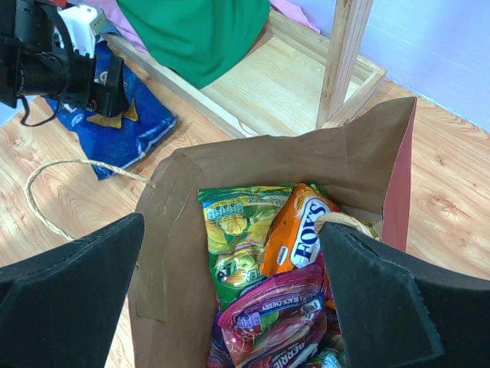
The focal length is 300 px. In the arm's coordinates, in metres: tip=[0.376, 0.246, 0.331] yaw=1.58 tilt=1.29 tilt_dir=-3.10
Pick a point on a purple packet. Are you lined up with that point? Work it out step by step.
Purple packet: at (279, 319)
Going straight down, the gripper lands at: (256, 271)
Offset right in the picture ~ 0.022 m
Offset up in the picture ~ -0.048 m
Picture right, in the arm's axes = (cos(yaw), sin(yaw)) = (cos(1.58), sin(1.58)) = (-0.009, 1.000)
Picture up, in the arm's axes = (-sin(yaw), cos(yaw)) = (-1.000, -0.009)
Move = offset right * picture right + offset up * picture up = 0.022 * (-0.009, 1.000) + (-0.048) * (-1.000, -0.009) = (0.048, 0.022) m
Target = tip + move = (0.376, 0.246) + (0.048, 0.022) = (0.424, 0.268) m
Length of the move = sqrt(0.048**2 + 0.022**2) = 0.053 m
Lined up (within 0.02 m)? 0.053 >= 0.02, so no
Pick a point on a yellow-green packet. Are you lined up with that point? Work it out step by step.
Yellow-green packet: at (238, 238)
Going straight down, the gripper lands at: (256, 271)
Offset right in the picture ~ -0.020 m
Offset up in the picture ~ 0.034 m
Picture right, in the arm's axes = (cos(yaw), sin(yaw)) = (cos(1.58), sin(1.58)) = (-0.009, 1.000)
Picture up, in the arm's axes = (-sin(yaw), cos(yaw)) = (-1.000, -0.009)
Move = offset right * picture right + offset up * picture up = -0.020 * (-0.009, 1.000) + 0.034 * (-1.000, -0.009) = (-0.034, -0.020) m
Target = tip + move = (0.376, 0.246) + (-0.034, -0.020) = (0.342, 0.226) m
Length of the move = sqrt((-0.034)**2 + (-0.020)**2) = 0.039 m
Lined up (within 0.02 m)? 0.039 >= 0.02, so no
